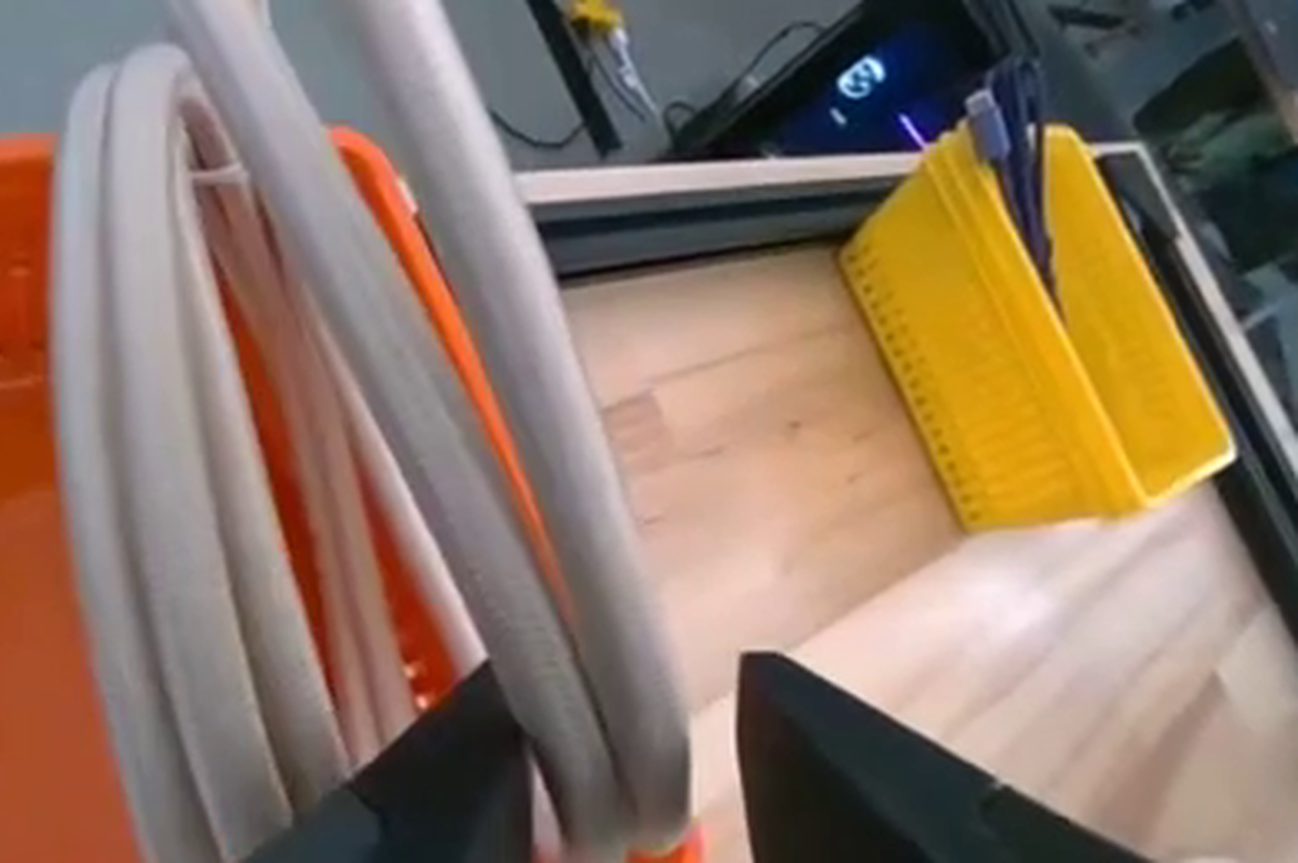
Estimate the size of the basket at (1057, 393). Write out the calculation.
True size ≈ 14.7 cm
Edge pixels: (934, 144), (1115, 517)
Size in the image = √((1115 − 934)² + (517 − 144)²) = 415 px
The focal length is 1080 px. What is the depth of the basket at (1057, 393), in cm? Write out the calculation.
Distance = focal length × true size ÷ size in the image = 1080 × 14.7 ÷ 415 = 38.3 cm
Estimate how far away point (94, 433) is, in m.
0.10
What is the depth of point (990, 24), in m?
1.13
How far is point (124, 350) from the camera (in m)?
0.10
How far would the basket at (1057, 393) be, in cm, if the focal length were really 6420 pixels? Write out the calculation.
Distance = focal length × true size ÷ size in the image = 6420 × 14.7 ÷ 415 = 227.4 cm
